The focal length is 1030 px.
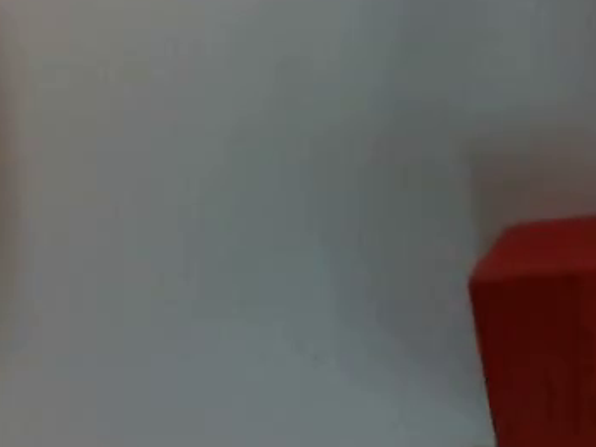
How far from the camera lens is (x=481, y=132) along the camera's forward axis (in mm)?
236

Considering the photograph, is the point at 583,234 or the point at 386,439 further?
the point at 386,439

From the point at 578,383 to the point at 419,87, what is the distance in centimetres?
8.4

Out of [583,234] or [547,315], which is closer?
[547,315]

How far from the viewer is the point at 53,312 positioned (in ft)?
0.928

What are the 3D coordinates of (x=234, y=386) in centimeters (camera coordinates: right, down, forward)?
(-1.6, 4.2, 26.7)

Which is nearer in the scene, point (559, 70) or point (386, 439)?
point (559, 70)

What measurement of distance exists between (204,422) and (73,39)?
103mm

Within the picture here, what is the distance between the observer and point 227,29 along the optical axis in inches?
10.05

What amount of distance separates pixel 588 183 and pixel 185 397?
0.118 m

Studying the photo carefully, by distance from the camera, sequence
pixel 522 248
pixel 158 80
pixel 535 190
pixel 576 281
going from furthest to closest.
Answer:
1. pixel 158 80
2. pixel 535 190
3. pixel 522 248
4. pixel 576 281

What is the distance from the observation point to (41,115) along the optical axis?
10.88 inches

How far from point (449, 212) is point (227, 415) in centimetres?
8.0

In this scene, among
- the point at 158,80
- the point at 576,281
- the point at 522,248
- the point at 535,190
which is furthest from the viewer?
the point at 158,80

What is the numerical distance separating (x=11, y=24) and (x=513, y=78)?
13.1cm

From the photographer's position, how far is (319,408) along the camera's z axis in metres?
0.260

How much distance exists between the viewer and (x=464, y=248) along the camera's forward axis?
0.241 m

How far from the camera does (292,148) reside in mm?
253

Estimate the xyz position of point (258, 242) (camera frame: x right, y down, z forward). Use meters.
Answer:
(-0.010, 0.005, 0.260)

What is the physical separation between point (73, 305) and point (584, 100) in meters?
0.143

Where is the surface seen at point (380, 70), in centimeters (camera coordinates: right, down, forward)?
(1.9, -3.6, 24.3)

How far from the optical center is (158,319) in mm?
272

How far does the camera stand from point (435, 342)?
247mm
